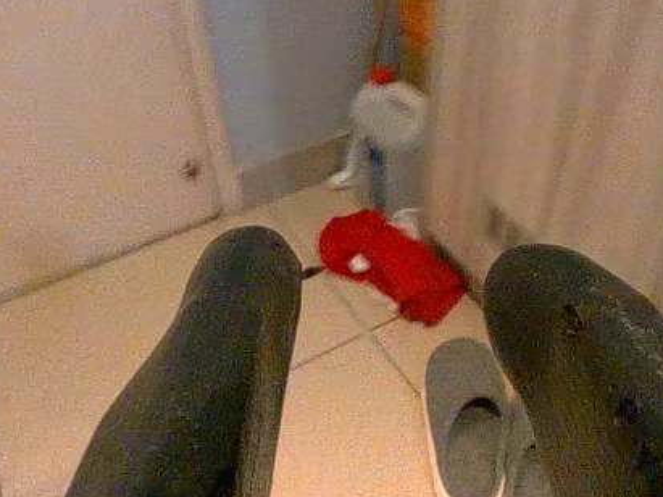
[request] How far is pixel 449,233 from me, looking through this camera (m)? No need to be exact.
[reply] 0.97
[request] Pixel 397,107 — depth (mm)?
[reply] 1020
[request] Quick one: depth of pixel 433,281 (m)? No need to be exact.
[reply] 1.02
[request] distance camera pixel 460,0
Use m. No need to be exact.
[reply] 0.74
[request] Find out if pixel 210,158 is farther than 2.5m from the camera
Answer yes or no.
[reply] no
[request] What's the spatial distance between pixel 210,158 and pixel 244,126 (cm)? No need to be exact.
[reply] 8
